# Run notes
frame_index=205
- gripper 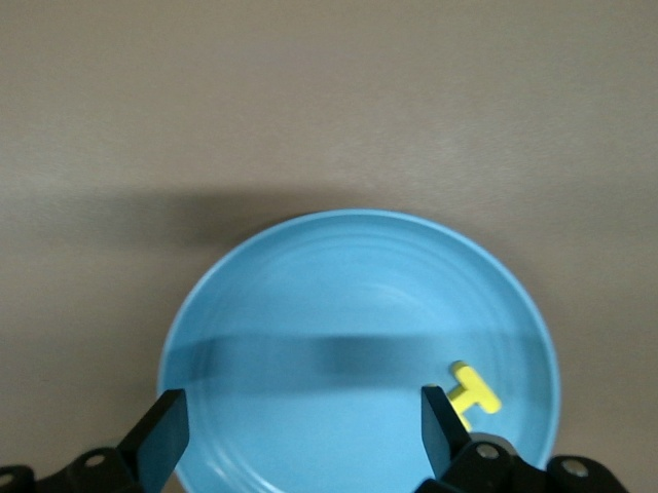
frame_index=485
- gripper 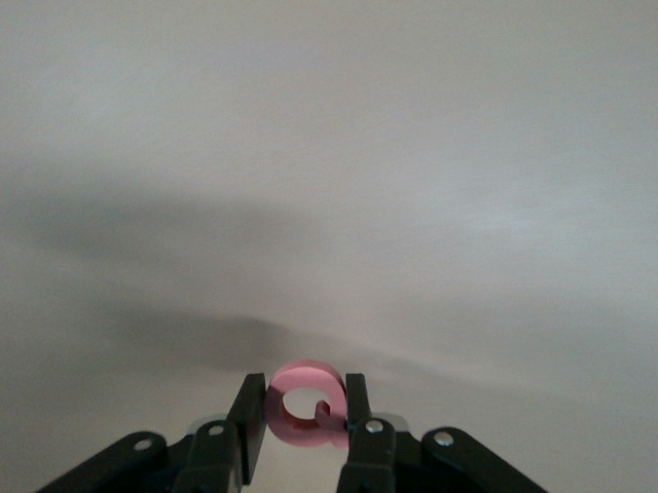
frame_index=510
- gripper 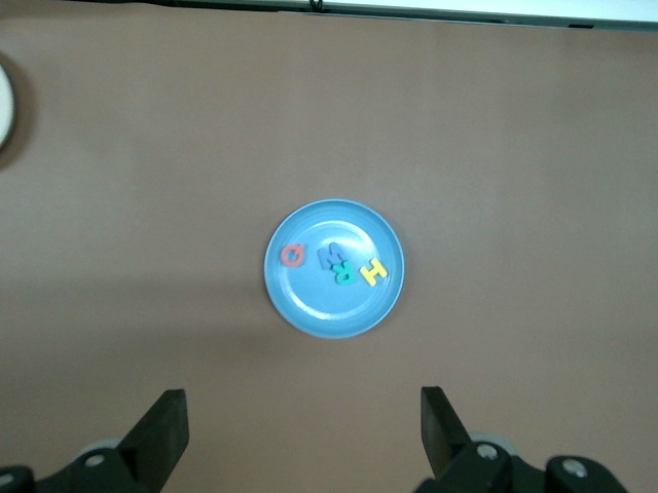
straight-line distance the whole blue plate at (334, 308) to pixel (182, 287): 9 inches
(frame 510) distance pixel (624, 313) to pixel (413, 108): 18 inches
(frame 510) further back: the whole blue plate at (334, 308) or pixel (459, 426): The whole blue plate at (334, 308)
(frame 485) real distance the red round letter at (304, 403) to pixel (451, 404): 3 inches
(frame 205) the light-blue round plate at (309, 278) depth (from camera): 8 inches
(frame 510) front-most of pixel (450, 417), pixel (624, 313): Pixel (450, 417)
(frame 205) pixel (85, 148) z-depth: 8 inches
